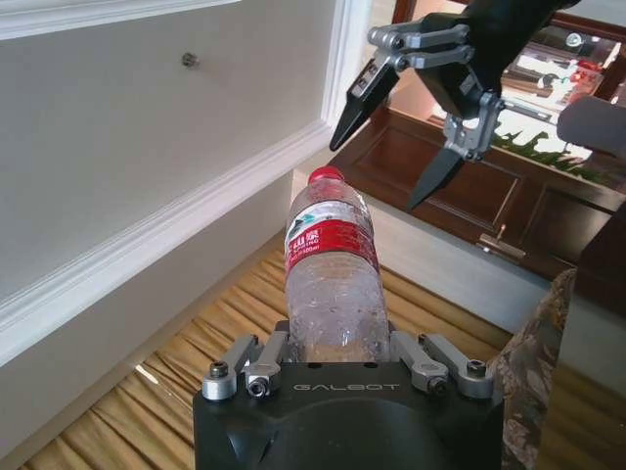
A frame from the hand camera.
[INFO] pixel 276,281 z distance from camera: 2967mm
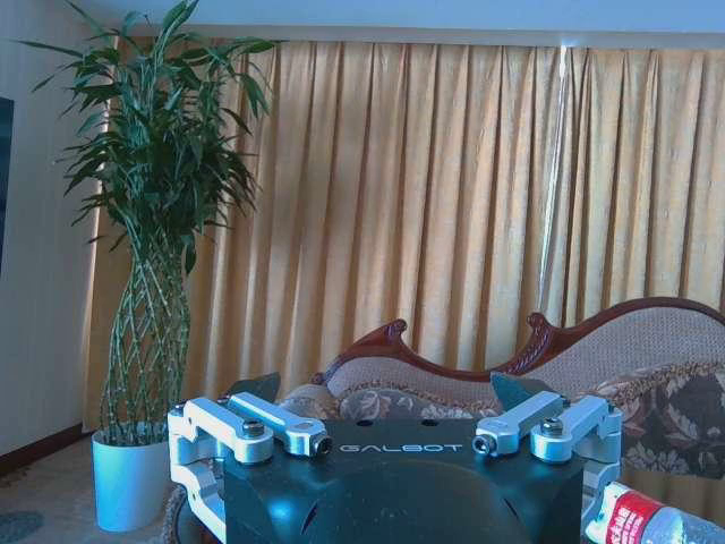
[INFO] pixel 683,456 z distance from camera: 1412mm
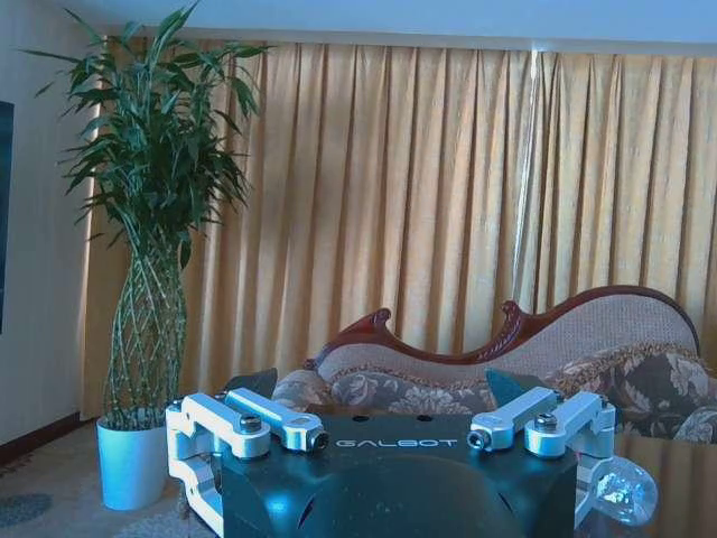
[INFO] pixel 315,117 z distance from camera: 2533mm
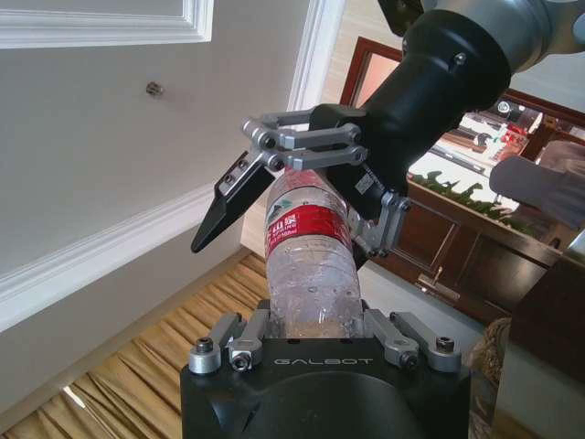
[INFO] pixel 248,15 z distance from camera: 2028mm
